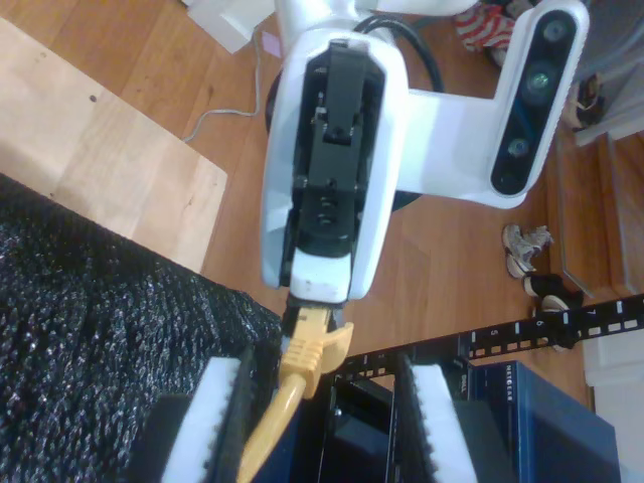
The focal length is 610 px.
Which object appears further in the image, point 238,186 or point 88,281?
point 238,186

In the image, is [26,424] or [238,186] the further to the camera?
[238,186]

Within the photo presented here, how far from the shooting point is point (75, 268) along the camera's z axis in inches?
19.24

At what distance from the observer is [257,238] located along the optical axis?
6.199 ft

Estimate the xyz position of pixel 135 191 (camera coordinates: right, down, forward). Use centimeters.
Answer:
(-21.0, -5.1, 66.8)

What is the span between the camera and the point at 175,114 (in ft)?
5.87

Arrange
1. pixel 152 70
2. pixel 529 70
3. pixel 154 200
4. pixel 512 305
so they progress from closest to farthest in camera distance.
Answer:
pixel 529 70 → pixel 154 200 → pixel 152 70 → pixel 512 305

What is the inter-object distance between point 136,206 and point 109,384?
23.3cm

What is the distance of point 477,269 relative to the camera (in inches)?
110.26

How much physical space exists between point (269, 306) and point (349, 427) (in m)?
1.12

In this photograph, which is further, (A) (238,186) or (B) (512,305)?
(B) (512,305)

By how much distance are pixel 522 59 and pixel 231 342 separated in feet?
1.25

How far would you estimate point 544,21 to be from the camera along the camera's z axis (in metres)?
0.31

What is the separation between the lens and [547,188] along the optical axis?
3.40 m

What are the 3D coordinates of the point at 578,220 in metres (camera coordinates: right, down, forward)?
(1.323, -0.096, 3.282)

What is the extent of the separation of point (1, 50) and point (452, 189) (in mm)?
494

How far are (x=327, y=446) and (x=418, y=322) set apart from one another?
5.606ft

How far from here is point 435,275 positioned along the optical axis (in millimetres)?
2533

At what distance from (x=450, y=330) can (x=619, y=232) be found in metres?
1.29

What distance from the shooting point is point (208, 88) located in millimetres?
1917

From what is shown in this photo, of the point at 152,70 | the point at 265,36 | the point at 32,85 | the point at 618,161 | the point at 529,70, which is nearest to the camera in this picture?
the point at 529,70

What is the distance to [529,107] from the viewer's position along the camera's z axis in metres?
0.32

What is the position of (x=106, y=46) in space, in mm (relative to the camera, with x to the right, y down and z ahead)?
(-610, -526, 1691)
